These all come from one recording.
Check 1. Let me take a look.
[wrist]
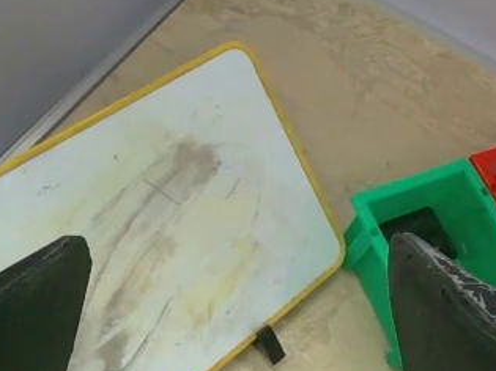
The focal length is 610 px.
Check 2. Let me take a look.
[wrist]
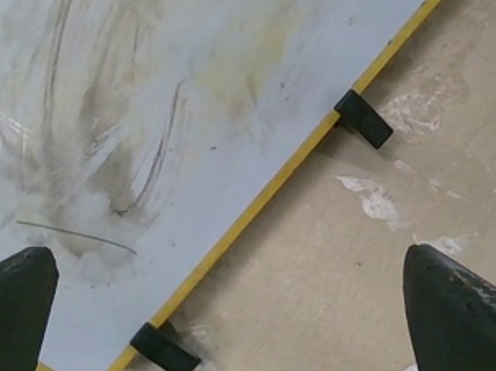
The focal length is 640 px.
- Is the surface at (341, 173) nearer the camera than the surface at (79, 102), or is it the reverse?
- the surface at (79, 102)
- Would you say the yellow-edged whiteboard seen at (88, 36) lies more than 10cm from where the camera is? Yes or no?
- yes
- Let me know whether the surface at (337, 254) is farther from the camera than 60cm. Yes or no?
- no
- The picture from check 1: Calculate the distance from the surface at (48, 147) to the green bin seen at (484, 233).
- 36.1cm
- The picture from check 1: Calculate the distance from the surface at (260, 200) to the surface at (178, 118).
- 9.3cm
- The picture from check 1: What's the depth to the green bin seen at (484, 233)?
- 52.3cm
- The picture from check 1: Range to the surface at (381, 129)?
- 62.8cm
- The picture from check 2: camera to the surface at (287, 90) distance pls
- 30.6cm
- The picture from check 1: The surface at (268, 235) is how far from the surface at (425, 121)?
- 25.1cm
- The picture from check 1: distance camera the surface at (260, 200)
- 48.6cm
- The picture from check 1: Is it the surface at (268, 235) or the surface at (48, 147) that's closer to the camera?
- the surface at (48, 147)
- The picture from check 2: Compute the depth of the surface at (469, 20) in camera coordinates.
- 33.4cm
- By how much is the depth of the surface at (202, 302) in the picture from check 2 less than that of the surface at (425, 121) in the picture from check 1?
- 30.3cm
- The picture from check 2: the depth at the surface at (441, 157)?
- 32.3cm
